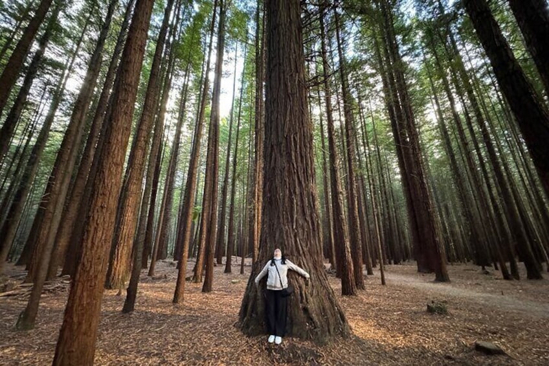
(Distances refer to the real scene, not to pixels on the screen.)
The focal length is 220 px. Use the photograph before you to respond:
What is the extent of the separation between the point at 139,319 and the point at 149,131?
440 cm

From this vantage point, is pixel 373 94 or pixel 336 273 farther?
pixel 336 273

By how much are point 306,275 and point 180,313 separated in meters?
3.36

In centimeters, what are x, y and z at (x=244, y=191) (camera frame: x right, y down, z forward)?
(-318, 89, 2300)

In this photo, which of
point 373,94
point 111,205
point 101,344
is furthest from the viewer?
point 373,94

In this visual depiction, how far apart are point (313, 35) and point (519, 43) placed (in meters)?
11.0

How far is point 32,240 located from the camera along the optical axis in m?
12.9

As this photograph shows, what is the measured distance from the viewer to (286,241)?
3.69 meters

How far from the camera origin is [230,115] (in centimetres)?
1320

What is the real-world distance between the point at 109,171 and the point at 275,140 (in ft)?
8.51

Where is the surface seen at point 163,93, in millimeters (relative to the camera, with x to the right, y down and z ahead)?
(-3366, -2708, 6602)

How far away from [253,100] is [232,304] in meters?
11.9

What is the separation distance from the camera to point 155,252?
10023mm

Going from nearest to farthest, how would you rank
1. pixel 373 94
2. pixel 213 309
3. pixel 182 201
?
pixel 213 309, pixel 373 94, pixel 182 201

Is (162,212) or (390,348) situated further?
(162,212)

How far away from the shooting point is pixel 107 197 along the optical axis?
2.53 metres

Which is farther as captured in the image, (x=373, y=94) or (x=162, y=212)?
(x=162, y=212)

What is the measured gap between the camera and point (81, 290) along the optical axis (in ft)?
7.50

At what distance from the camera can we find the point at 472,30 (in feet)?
23.9

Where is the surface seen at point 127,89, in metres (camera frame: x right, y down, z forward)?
(-1.95, -1.23, 2.88)

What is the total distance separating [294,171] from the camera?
13.0ft

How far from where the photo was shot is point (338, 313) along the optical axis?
11.5ft

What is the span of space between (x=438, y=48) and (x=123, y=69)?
14.3 metres
